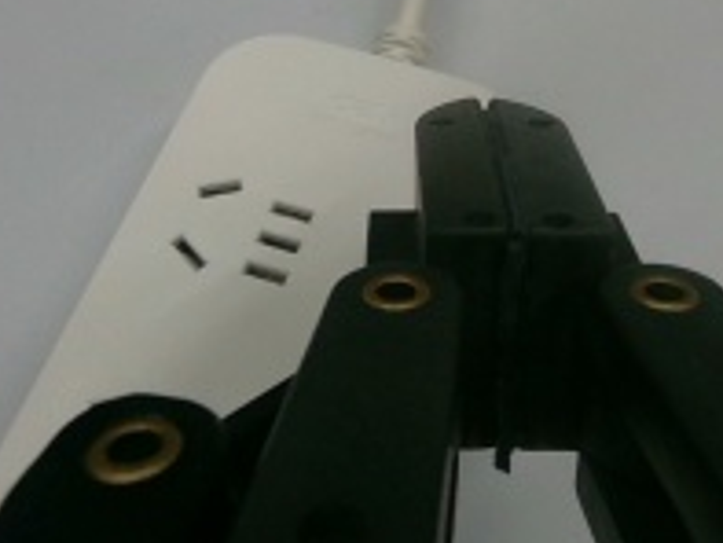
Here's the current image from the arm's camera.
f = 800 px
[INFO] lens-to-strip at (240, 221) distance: 147 millimeters
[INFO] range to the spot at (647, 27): 210 millimeters
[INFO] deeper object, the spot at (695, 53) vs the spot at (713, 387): the spot at (695, 53)
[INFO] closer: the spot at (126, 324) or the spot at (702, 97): the spot at (126, 324)
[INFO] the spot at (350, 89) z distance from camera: 159 millimeters
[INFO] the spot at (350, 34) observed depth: 208 millimeters
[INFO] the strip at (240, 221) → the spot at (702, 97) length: 128 millimeters
